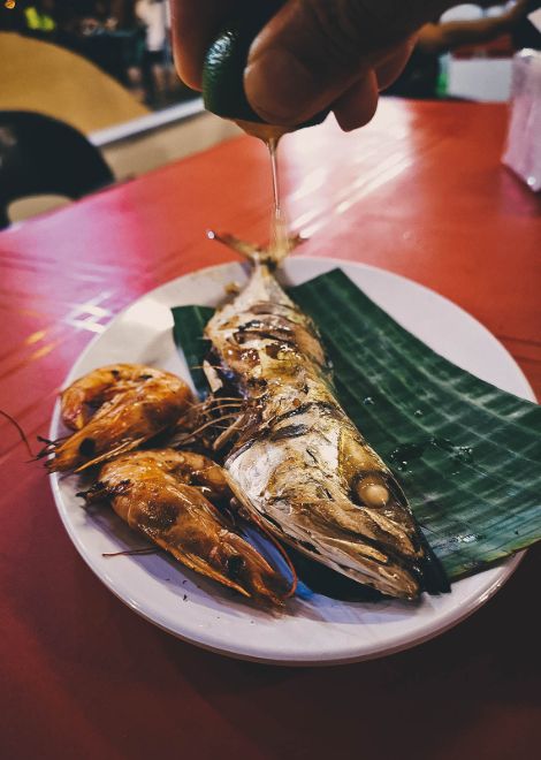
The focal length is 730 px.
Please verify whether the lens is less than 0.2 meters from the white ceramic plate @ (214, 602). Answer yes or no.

No.

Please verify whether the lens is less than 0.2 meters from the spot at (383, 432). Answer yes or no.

No.

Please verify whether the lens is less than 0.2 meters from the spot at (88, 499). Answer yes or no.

No.

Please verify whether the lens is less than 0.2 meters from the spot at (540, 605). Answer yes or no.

No.

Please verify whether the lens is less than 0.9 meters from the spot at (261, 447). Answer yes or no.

Yes.

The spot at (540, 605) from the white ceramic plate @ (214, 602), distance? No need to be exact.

About 16 centimeters.

